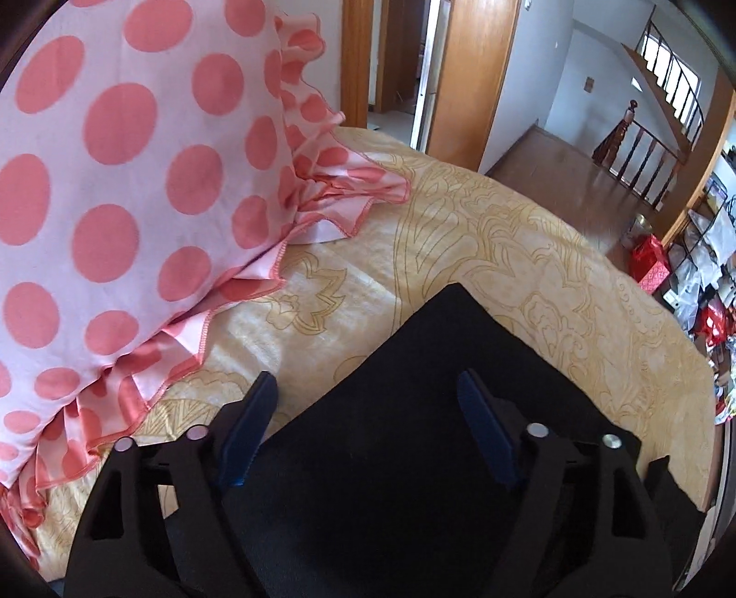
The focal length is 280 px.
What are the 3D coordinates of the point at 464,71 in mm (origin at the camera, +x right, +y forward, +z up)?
(420, 884, 995)

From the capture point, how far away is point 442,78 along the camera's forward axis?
3.159 ft

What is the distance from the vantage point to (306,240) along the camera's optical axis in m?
0.16

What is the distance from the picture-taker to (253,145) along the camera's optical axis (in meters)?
0.11

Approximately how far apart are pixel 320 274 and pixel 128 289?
97mm

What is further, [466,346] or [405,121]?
[405,121]

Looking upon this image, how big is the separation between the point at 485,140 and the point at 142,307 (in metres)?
1.42

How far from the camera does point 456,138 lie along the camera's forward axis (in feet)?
3.85

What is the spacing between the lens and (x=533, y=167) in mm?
1945

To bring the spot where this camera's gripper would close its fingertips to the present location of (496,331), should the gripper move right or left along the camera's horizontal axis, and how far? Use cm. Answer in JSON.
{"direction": "right", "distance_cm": 6.4}

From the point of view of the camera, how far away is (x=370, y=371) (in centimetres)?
11.8

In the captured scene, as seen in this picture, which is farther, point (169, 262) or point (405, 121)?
point (405, 121)

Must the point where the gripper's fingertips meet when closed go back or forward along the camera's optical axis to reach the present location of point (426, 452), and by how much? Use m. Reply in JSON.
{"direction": "back", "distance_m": 0.028}

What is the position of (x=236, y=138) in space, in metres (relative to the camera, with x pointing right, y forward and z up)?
(-0.058, 0.100, 0.071)

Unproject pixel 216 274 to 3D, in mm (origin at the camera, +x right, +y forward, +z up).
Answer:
(-74, 123, 12)

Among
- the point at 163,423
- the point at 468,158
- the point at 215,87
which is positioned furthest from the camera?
the point at 468,158

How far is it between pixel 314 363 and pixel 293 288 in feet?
0.14

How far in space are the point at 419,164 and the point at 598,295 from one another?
17.7 cm

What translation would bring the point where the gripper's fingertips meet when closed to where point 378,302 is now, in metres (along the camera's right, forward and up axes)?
(0.004, 0.013, 0.035)

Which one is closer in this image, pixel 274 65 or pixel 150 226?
pixel 150 226

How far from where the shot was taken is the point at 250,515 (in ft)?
0.27

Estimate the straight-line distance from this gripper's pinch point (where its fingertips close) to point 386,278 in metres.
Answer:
0.05

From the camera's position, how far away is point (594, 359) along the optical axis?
12.7 centimetres

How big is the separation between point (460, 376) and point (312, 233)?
0.11m

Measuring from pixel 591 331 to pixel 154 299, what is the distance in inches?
9.45

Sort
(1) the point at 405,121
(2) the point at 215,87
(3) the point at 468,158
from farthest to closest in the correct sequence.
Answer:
(1) the point at 405,121, (3) the point at 468,158, (2) the point at 215,87

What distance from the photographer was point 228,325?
12.9cm
